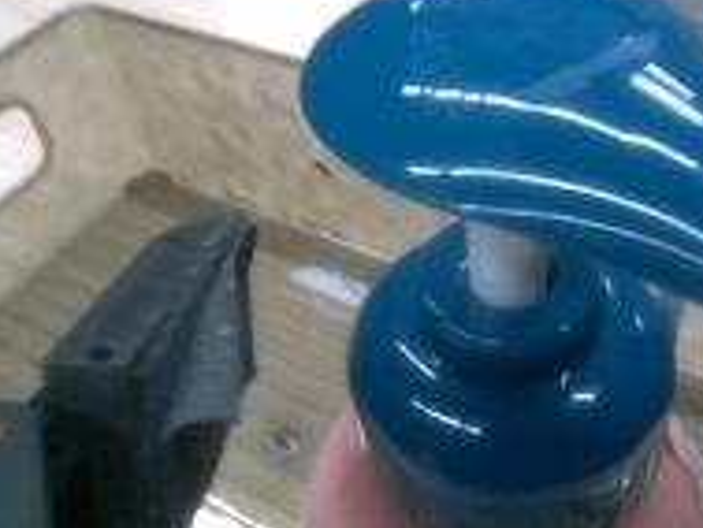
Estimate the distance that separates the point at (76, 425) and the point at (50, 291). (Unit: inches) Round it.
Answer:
10 in.
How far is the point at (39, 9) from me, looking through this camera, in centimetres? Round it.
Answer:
46 cm.
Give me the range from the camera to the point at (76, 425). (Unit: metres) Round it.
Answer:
0.07 m.
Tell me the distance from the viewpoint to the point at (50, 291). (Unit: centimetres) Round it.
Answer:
30 cm.
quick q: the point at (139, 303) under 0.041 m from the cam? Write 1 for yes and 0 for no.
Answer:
0
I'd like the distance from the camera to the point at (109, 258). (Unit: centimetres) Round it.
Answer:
31 cm.
